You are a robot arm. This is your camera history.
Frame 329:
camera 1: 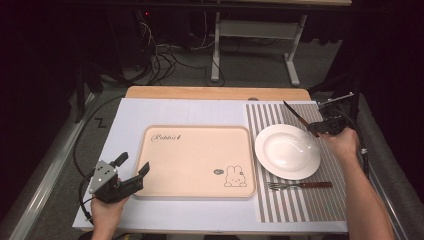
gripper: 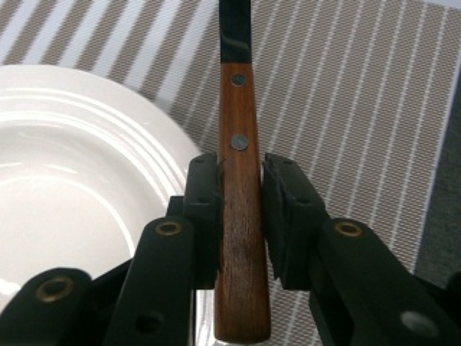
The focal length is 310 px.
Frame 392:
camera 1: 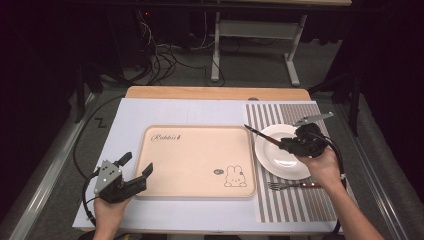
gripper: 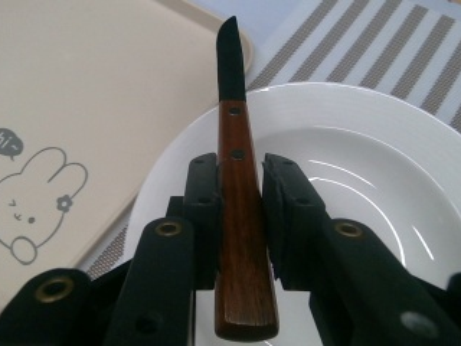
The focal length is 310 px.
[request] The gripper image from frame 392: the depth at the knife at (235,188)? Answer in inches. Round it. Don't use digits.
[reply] Four inches.
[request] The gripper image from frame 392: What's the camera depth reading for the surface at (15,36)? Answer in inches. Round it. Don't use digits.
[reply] Ten inches.
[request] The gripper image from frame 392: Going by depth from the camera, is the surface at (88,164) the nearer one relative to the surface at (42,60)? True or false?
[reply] True.
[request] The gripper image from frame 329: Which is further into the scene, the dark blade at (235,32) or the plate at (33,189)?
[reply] The plate.
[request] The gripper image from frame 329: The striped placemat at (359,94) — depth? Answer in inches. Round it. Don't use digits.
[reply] Seven inches.
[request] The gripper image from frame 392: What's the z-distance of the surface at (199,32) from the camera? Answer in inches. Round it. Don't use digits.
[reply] Ten inches.
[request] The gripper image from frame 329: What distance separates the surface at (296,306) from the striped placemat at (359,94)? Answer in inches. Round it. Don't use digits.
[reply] Five inches.
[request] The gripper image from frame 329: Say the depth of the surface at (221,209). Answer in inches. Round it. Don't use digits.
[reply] Three inches.
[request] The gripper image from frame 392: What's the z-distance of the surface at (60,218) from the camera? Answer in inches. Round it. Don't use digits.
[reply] Eight inches.
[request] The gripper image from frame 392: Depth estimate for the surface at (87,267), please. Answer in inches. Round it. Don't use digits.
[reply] Eight inches.
